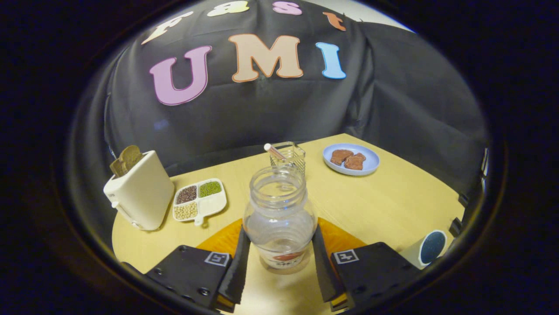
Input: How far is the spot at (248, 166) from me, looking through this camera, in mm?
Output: About 444 mm.
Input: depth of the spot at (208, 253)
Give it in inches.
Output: Close to 2.5 in.
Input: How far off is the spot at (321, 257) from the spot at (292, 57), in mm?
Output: Just about 758 mm.
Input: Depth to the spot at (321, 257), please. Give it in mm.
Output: It's 73 mm away.
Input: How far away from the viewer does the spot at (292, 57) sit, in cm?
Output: I'd estimate 48.7 cm.
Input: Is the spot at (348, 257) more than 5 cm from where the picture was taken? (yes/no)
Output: yes
